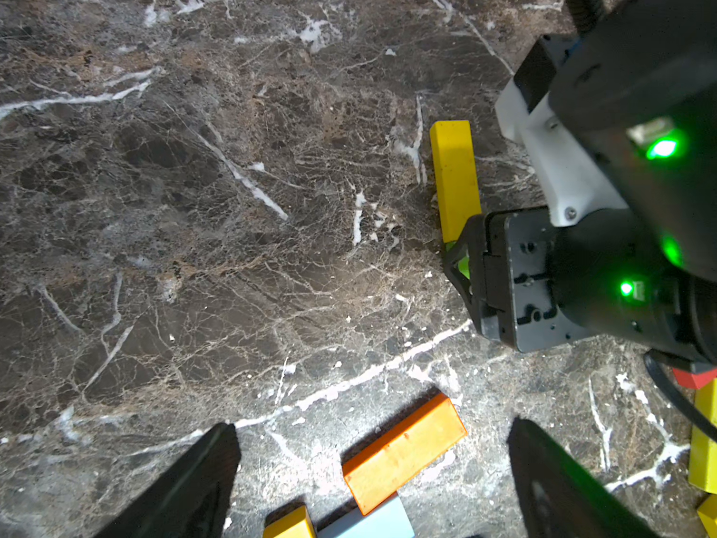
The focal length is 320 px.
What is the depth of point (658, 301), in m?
0.112
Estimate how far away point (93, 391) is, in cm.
20.4
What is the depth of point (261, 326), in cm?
22.7
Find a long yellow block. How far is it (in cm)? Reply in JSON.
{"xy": [450, 133], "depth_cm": 25.5}
